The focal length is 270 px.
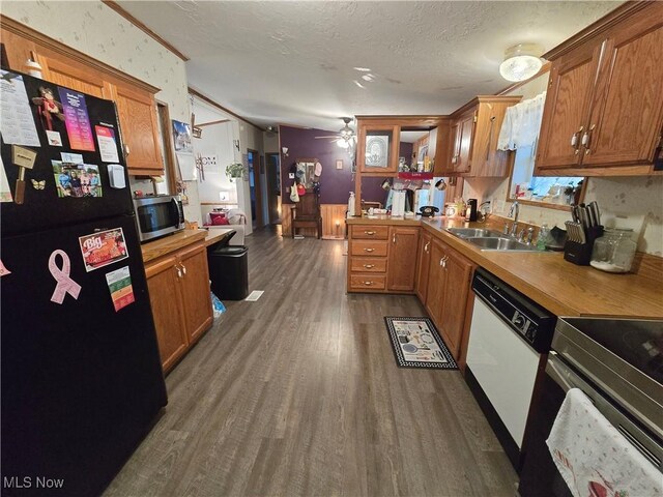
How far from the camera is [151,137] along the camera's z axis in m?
1.95

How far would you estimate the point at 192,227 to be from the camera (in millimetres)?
2521

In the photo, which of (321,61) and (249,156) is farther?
(249,156)

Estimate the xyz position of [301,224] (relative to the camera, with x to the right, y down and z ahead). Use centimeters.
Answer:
(-70, -57, 627)

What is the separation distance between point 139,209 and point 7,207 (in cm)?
99

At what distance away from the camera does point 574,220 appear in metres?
1.52

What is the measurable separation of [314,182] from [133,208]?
5.24m

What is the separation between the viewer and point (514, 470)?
4.18 feet

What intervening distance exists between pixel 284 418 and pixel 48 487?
0.96 m

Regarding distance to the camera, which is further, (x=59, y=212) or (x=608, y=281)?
(x=608, y=281)

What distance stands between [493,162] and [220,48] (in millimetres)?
2735

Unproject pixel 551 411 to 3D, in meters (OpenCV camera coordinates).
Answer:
(0.79, 0.58, 0.95)

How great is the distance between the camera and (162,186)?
2.54 meters

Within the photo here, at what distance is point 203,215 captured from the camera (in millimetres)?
5941

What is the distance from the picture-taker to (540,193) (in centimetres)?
212

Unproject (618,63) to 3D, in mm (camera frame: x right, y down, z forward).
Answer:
(1248, -803, 1153)

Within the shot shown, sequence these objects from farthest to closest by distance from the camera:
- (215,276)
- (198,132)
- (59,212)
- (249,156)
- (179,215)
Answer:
(249,156) > (198,132) > (215,276) > (179,215) > (59,212)

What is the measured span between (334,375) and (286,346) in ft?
1.69

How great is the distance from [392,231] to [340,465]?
2163 millimetres

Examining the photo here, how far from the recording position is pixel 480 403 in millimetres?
1610

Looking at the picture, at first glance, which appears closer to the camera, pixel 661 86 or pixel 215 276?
pixel 661 86

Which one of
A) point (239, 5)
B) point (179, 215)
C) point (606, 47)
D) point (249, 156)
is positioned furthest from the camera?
point (249, 156)

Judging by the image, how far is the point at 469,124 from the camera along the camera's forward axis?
2.55m
